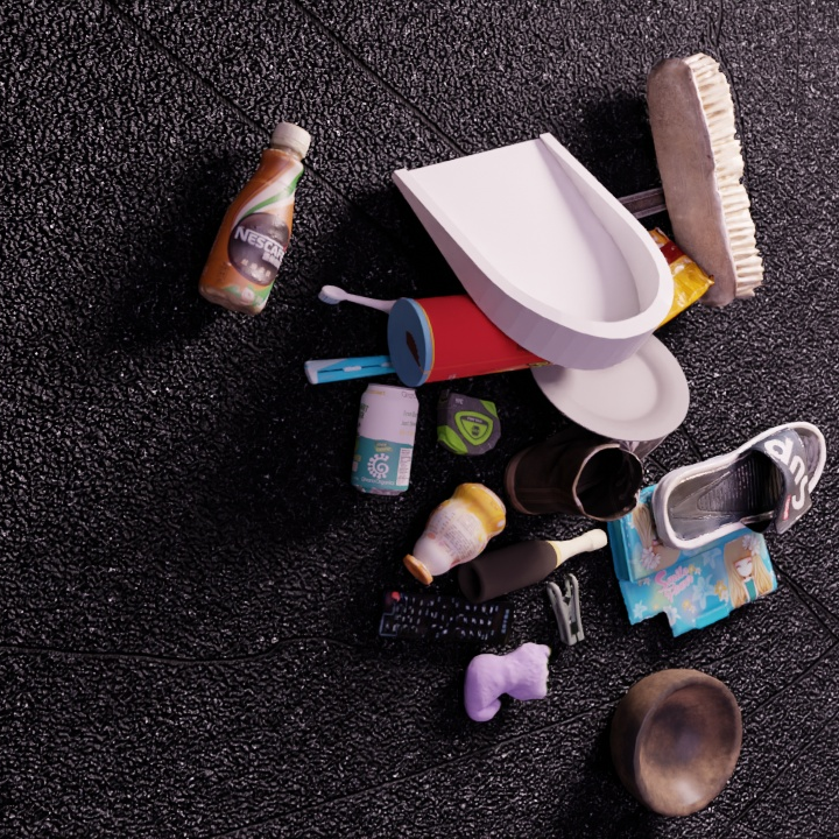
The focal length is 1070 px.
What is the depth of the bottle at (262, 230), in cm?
93.0
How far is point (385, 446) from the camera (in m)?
0.98
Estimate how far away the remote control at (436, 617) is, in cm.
108.3
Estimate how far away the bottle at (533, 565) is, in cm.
112.1
